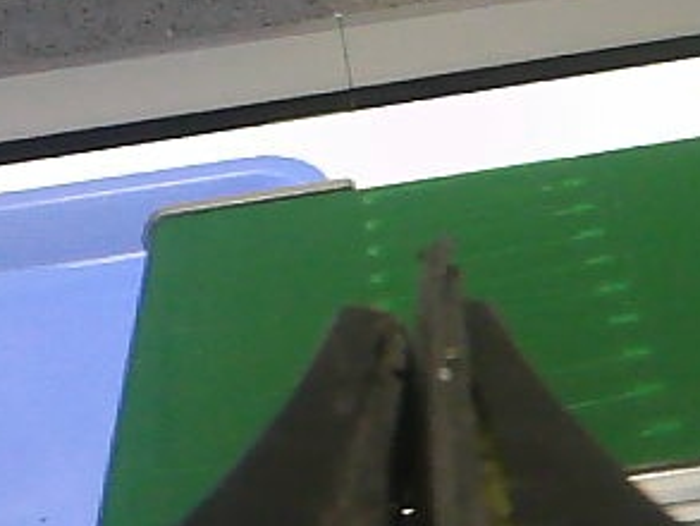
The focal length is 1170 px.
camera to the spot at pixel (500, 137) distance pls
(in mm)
579 mm

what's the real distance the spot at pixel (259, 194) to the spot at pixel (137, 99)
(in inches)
7.7 in

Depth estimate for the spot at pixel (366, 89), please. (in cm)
62.3 cm

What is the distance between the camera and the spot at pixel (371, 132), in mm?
602 mm

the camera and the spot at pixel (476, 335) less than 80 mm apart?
no

